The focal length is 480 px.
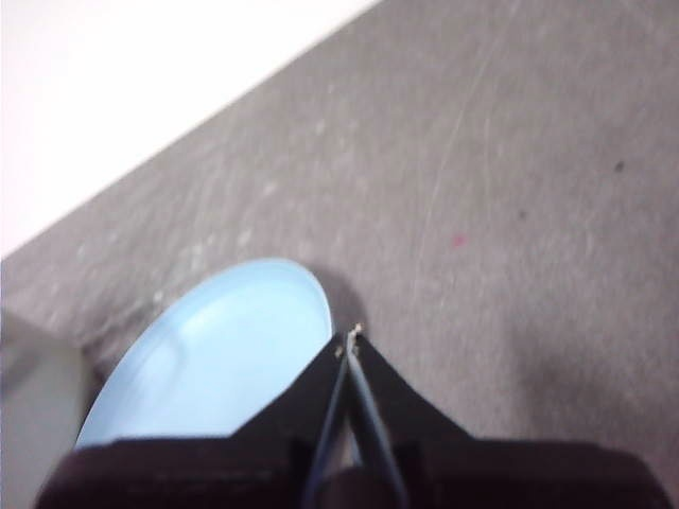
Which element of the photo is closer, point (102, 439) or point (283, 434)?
point (283, 434)

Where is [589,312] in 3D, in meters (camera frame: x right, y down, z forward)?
(0.105, 0.026, 0.210)

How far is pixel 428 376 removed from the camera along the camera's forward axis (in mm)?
233

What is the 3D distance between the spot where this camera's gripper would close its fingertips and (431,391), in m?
0.11

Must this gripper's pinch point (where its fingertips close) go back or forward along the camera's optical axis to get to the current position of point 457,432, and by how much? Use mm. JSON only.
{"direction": "back", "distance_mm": 53}

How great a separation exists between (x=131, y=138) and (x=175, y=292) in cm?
46.7

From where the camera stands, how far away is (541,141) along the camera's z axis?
0.29 metres

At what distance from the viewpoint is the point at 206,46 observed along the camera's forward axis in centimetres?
70.3

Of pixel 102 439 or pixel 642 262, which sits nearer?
pixel 642 262

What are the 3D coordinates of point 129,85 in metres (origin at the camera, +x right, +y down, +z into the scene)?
(-0.332, -0.256, 0.732)

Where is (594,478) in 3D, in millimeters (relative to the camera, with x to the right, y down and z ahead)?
(27, 25, 53)

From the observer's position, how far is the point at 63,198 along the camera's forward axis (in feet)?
2.81

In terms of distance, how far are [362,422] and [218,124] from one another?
669 millimetres

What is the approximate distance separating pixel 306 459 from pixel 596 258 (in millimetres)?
199

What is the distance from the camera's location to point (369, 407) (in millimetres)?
90

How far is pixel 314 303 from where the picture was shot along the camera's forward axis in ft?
0.97

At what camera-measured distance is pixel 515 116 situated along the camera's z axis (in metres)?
0.32

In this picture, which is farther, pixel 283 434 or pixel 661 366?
pixel 661 366

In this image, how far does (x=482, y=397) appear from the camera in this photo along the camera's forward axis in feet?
0.69

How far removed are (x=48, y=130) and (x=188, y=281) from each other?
527 mm

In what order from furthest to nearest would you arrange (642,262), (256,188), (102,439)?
(256,188)
(102,439)
(642,262)

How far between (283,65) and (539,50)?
1.452ft

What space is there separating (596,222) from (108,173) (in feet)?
2.65

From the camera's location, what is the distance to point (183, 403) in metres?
0.32

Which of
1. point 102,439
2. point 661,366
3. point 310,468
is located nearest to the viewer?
point 310,468

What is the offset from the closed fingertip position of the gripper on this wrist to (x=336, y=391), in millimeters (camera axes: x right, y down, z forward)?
(-2, 3, -35)

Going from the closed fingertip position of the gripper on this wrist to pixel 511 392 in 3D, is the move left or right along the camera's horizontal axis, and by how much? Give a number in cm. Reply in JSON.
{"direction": "right", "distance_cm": 7.0}
